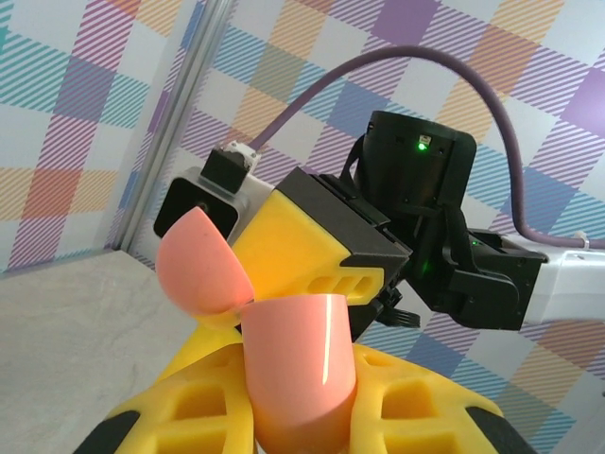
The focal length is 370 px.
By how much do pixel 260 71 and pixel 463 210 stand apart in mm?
470

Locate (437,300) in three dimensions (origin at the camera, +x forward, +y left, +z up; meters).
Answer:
(0.242, -0.092, -0.047)

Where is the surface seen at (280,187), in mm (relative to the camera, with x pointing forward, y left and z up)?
(122, 6, 13)

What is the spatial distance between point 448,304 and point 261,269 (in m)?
0.174

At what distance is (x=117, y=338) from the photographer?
0.554m

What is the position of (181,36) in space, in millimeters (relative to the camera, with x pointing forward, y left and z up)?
(695, 219, 362)

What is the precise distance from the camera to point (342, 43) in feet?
2.253

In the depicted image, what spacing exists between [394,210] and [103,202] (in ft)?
2.196

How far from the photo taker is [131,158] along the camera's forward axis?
744mm

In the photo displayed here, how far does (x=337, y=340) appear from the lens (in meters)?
0.069

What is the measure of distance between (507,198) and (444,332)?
270 mm

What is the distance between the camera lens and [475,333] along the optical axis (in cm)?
68.4

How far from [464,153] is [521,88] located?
511 millimetres

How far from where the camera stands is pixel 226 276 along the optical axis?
97 millimetres

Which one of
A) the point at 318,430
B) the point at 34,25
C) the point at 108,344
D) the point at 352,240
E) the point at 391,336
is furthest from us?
the point at 391,336

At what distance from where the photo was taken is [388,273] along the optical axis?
0.137 m

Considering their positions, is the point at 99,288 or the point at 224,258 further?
the point at 99,288

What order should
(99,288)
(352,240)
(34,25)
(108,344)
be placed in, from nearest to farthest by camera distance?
1. (352,240)
2. (34,25)
3. (108,344)
4. (99,288)

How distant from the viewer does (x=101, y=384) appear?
46.6 cm

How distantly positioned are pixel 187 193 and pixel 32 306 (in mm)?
483

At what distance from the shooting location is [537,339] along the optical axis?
660mm

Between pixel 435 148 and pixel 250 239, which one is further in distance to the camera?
pixel 435 148

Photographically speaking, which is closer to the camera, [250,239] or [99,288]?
[250,239]
